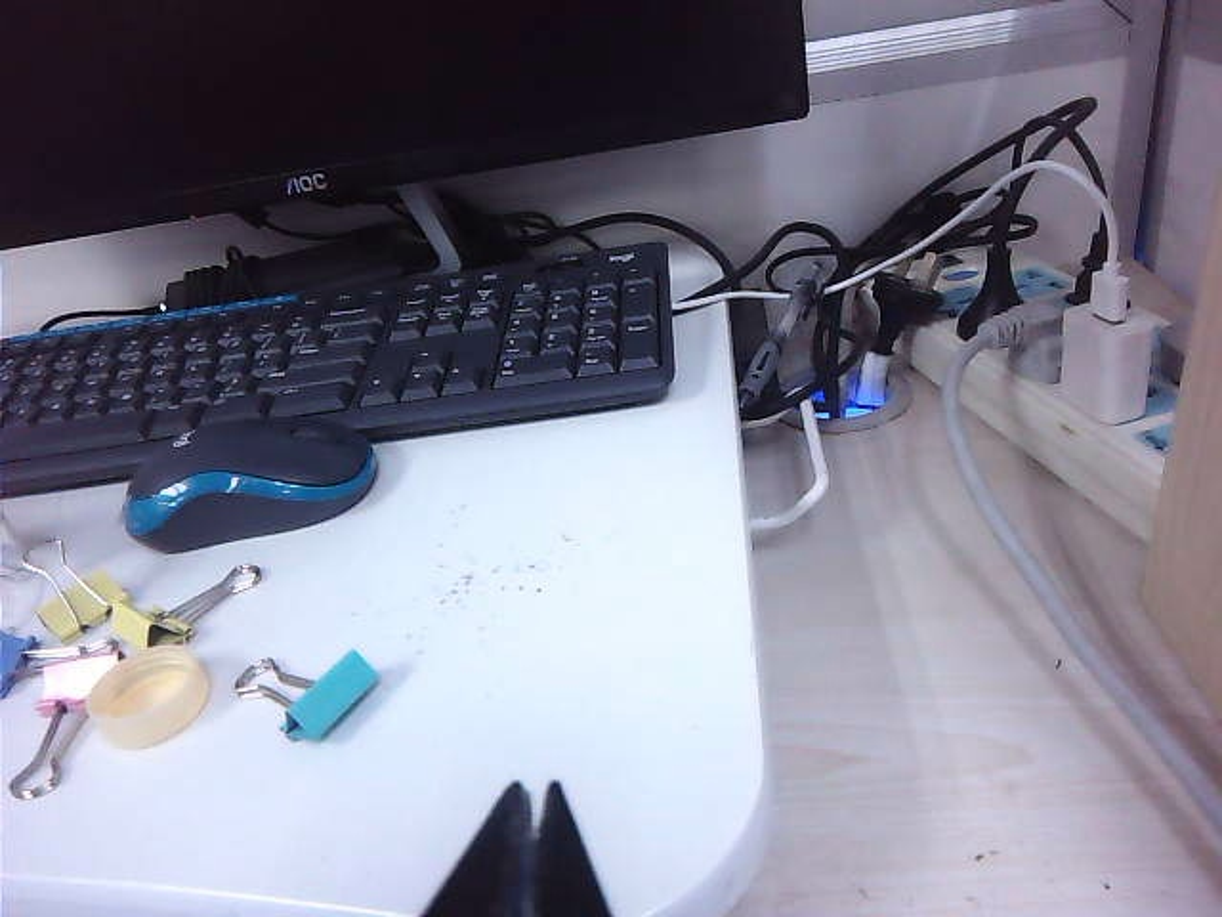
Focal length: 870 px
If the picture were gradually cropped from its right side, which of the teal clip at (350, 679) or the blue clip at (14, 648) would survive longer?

The blue clip.

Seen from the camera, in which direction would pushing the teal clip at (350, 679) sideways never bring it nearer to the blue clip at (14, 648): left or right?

Right.

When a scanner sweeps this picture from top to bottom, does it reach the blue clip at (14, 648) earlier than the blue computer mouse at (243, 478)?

No.

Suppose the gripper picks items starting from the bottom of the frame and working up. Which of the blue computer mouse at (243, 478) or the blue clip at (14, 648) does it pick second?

The blue computer mouse.

